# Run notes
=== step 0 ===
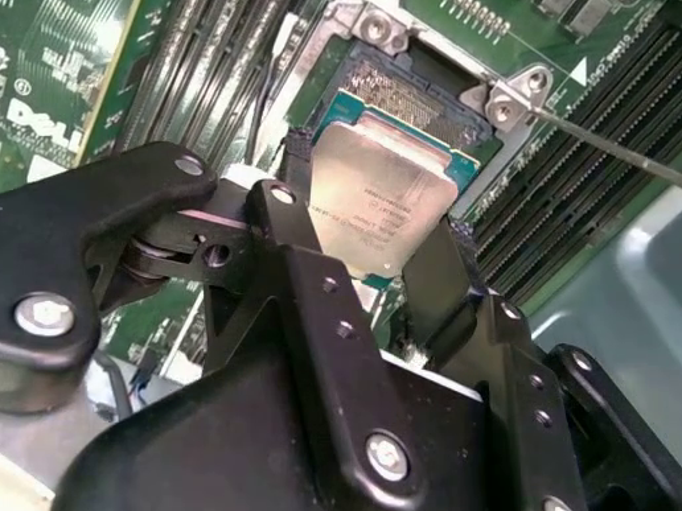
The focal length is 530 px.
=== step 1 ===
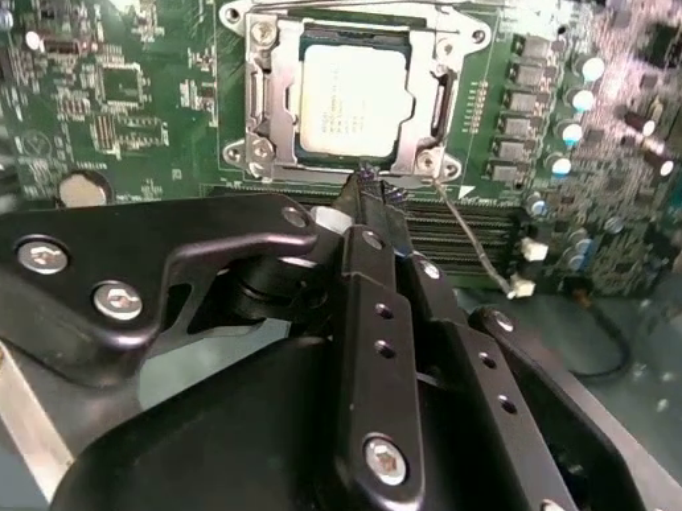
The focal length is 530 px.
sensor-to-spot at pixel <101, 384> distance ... 71 mm
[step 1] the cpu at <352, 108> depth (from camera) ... 206 mm
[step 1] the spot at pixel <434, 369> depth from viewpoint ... 97 mm
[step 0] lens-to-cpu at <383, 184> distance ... 144 mm
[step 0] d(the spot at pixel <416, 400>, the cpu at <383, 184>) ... 73 mm
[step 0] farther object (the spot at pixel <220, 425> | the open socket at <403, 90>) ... the open socket at <403, 90>
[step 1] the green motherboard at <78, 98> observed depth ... 209 mm
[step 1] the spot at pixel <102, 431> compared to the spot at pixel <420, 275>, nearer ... the spot at pixel <102, 431>
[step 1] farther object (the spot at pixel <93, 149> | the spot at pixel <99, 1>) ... the spot at pixel <93, 149>
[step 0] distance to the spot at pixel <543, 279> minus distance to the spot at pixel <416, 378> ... 110 mm
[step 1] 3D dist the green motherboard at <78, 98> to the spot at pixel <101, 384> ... 177 mm
